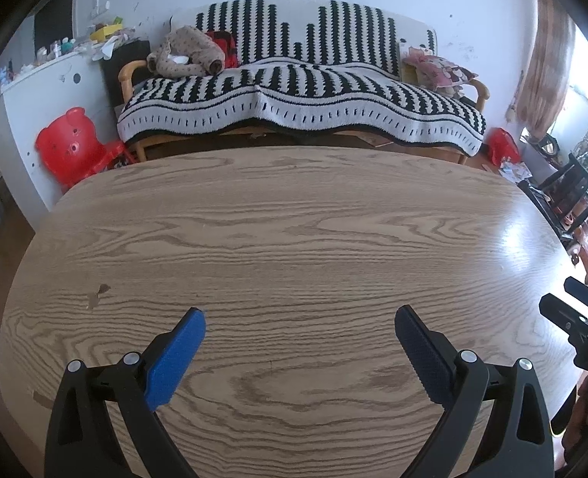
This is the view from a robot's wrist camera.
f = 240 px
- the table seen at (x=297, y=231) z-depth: 269 millimeters
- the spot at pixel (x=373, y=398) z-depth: 153 millimeters
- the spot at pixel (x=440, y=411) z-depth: 136 millimeters
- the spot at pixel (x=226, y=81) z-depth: 704 millimeters
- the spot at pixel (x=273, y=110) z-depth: 740 millimeters
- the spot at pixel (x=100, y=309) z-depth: 186 millimeters
